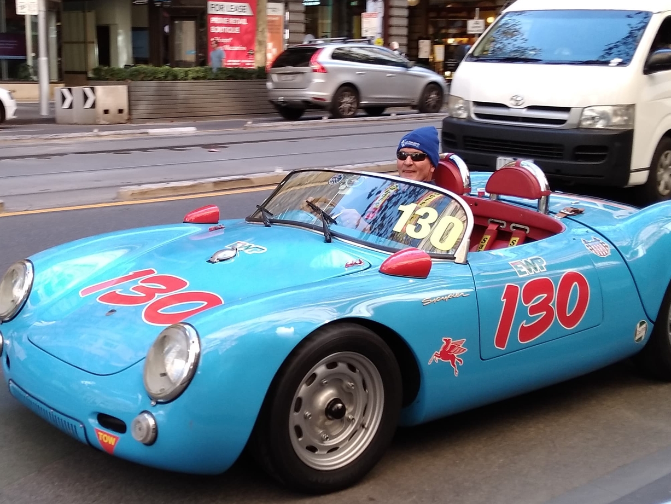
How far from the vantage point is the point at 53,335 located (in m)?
4.03

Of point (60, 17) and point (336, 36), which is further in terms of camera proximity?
point (336, 36)

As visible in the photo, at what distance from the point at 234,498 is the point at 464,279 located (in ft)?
4.24

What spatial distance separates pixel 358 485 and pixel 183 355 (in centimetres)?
103

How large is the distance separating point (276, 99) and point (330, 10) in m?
15.7

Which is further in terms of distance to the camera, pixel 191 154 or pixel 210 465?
pixel 191 154

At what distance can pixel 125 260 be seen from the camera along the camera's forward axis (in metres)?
4.56

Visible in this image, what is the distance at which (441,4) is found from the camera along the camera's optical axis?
1670 inches

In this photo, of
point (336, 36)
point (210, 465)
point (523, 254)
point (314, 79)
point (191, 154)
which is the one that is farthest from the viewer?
point (336, 36)

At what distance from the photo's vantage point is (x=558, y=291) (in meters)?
4.77

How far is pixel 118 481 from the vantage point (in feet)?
13.2

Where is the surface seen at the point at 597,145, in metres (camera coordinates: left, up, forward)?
(-2.48, 1.02, 10.36)

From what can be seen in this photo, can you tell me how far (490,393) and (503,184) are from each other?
1313 millimetres

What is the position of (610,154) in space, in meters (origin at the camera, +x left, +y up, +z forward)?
(-2.61, 0.94, 10.39)

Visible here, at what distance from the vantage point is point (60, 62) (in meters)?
31.9

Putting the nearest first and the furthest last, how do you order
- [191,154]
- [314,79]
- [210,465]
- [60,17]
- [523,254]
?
[210,465]
[523,254]
[191,154]
[314,79]
[60,17]

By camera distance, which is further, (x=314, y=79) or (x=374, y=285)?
(x=314, y=79)

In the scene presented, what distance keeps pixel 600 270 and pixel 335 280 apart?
59.0 inches

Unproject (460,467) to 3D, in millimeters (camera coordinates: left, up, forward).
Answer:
(-514, -896, 4488)

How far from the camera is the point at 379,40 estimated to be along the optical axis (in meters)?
34.9

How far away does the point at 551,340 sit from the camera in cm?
476

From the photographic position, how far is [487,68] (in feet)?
37.0

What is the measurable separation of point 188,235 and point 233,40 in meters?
28.6
